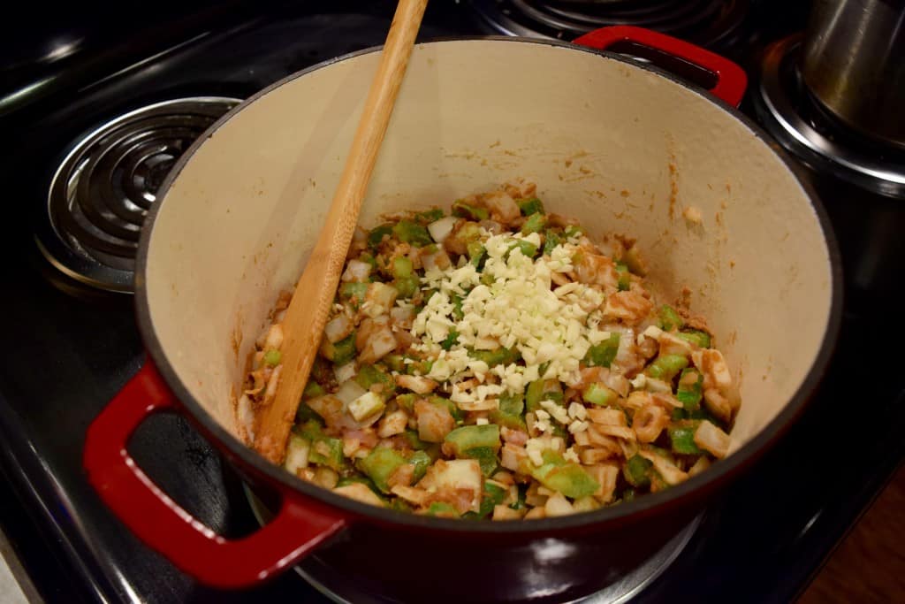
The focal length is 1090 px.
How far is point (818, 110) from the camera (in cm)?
60.1
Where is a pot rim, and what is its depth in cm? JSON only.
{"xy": [536, 524], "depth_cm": 35.2}
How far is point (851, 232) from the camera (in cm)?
55.1
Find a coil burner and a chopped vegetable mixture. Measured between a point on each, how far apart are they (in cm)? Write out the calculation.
Coil burner: pixel (117, 187), depth: about 58.4 cm
Chopped vegetable mixture: pixel (500, 370), depth: about 50.3 cm
Gap across the image: about 22.2 cm
Depth gap = 58.4 - 50.3 = 8.1 cm
Straight-line distance = sqrt(gap across the image^2 + depth gap^2) = sqrt(22.2^2 + 8.1^2) = 23.6 cm
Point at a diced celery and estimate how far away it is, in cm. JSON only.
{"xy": [564, 477], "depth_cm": 45.3}
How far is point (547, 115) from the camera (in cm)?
54.1
